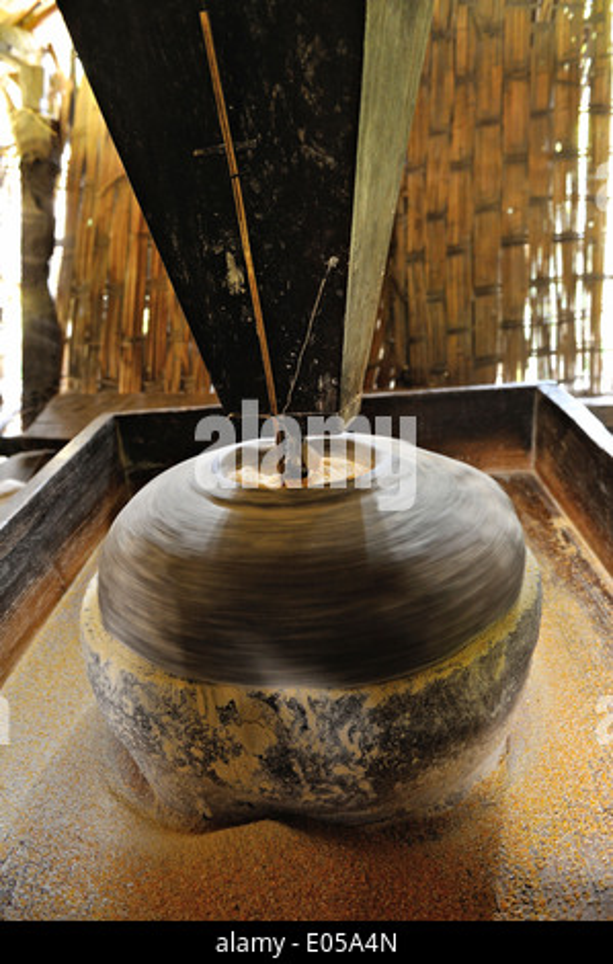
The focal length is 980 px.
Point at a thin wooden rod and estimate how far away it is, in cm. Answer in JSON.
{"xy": [238, 208], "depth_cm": 120.9}
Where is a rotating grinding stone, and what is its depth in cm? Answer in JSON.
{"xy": [312, 638], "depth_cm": 120.9}
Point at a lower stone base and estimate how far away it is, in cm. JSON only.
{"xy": [308, 731], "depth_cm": 122.7}
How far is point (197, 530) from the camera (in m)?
1.333
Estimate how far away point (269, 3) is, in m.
1.085
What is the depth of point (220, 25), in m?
1.099
